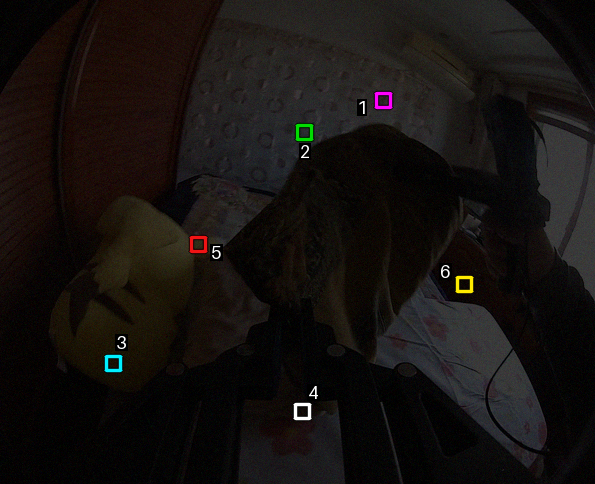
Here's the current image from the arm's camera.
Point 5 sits 50.7 centimeters from the camera.
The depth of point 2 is 176.4 centimeters.
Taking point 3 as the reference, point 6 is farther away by 111.1 centimeters.
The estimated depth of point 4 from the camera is 16.8 centimeters.
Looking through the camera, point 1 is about 159.7 centimeters away.
